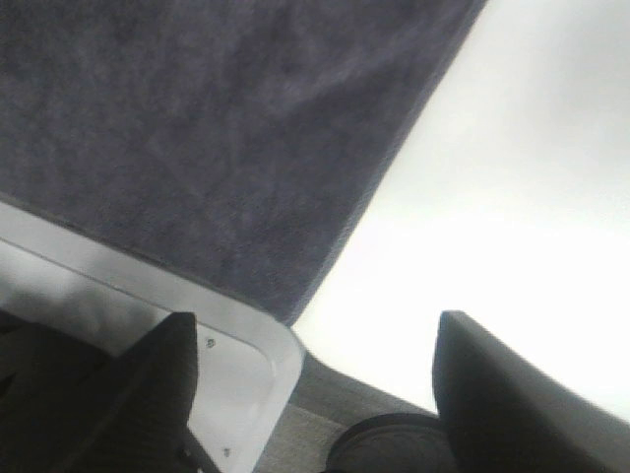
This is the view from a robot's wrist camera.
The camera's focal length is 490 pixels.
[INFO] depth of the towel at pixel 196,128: 251 millimetres
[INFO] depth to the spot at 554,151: 233 millimetres
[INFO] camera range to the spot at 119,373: 87 millimetres
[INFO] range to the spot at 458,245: 257 millimetres
